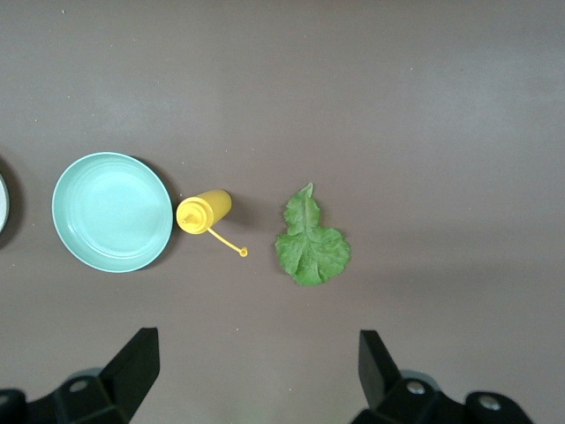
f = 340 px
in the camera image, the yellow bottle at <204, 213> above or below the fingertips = above
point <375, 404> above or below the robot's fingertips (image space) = below
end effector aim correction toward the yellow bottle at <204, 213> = 8.5 cm left, 3.0 cm up
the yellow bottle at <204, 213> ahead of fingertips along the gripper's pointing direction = 26.2 cm
